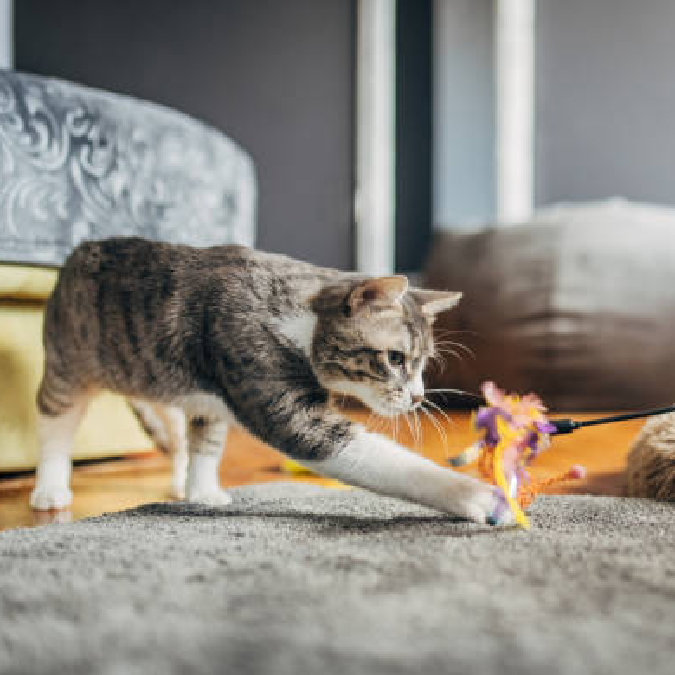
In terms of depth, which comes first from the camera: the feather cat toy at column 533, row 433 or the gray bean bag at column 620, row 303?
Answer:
The feather cat toy.
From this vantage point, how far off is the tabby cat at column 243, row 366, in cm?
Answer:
Roughly 95.1 cm.
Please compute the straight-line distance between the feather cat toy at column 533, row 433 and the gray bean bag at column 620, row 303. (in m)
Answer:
Roughly 1.106 m.
